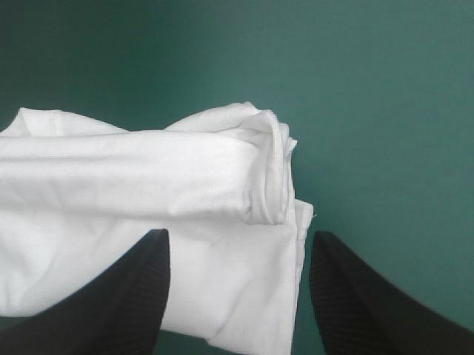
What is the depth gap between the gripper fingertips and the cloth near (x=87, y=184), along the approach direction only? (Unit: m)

about 0.102 m

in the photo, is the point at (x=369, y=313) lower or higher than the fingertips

lower

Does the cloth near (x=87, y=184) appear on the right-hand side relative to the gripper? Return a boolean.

false

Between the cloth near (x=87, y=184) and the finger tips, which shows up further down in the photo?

the finger tips

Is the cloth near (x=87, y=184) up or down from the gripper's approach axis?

down

